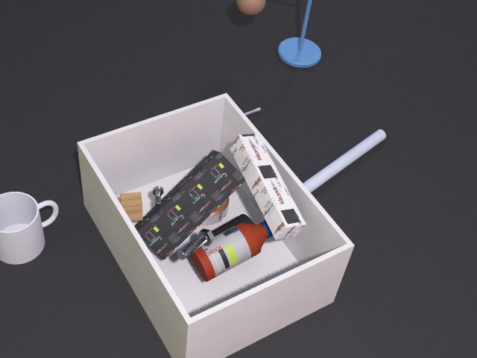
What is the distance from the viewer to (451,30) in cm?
180.5

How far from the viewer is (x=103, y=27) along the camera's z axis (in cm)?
167.0

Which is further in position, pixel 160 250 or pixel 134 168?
pixel 134 168

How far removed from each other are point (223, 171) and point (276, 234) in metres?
0.14

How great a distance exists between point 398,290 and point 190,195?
0.42 meters

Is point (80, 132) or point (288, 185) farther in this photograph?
point (80, 132)

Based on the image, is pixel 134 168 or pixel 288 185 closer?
pixel 288 185

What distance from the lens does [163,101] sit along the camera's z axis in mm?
1515

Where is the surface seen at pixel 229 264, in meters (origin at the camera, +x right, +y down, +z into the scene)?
(-0.014, 0.141, 1.130)

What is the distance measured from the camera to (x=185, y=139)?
1.31 metres

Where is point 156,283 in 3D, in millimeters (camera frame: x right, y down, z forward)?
(-125, 159, 1039)

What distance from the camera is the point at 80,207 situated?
1.30 meters

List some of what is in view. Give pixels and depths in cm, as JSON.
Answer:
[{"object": "block", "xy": [132, 205], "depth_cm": 119.0}, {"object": "bolt", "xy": [196, 245], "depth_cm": 109.5}]

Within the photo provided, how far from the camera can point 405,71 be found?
1.67 metres

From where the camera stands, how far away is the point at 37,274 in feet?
3.91

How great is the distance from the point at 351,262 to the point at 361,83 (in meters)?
0.53

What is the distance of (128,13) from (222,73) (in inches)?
12.50

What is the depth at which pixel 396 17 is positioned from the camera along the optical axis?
1.82 m
